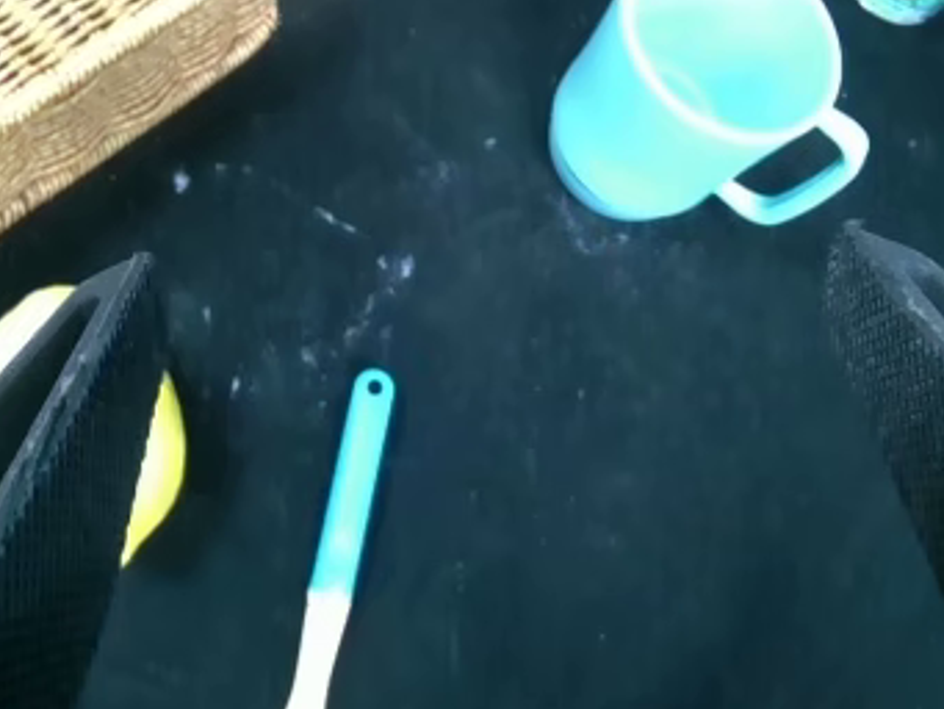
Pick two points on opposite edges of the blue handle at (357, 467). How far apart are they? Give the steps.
True span ≈ 7.6 cm
Endpoints: (331, 592), (378, 373)
Apparent span = √((378 - 331)² + (592 - 373)²) = 224 px
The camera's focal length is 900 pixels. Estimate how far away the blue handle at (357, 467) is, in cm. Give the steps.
Depth = focal length · true span / apparent span = 900 · 7.6 / 224 = 30.5 cm
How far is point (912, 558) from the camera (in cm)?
36.1
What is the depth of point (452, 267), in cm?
35.3
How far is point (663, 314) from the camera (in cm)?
36.8
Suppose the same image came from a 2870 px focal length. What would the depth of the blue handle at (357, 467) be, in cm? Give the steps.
Depth = focal length · true span / apparent span = 2870 · 7.6 / 224 = 97.4 cm
